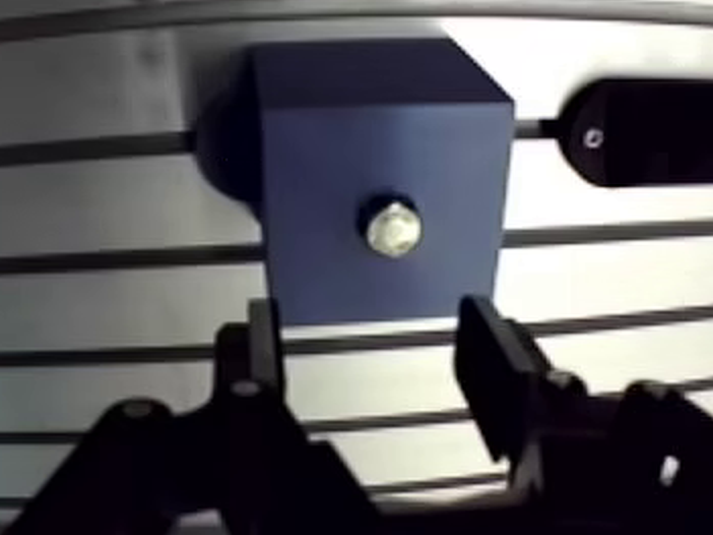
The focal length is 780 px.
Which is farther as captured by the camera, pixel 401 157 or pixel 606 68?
pixel 606 68

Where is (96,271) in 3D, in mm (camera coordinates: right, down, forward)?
(-106, 2, 308)

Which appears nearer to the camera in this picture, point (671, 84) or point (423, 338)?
point (671, 84)

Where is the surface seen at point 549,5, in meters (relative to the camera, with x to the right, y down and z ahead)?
(0.077, -0.100, 0.284)

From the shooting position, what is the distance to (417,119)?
0.220 metres

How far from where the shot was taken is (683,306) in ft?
1.207

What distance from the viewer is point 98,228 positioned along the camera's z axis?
11.72 inches

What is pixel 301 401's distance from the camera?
0.361 metres

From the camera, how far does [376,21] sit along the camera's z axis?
0.272m

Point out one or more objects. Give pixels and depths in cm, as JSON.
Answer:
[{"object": "block", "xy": [382, 127], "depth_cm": 21.9}, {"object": "bolt", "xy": [393, 226], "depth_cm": 23.3}, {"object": "low black oval plastic holder", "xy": [663, 135], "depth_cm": 28.1}]

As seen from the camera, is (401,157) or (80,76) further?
(80,76)

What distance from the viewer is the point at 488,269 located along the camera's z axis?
0.250m

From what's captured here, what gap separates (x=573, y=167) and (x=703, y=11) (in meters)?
0.091

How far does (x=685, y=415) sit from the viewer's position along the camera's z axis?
131mm

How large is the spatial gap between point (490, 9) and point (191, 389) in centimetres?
20.9

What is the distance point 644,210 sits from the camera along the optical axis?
1.095ft

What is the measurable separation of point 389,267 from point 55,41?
142 millimetres

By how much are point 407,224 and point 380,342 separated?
0.412 feet
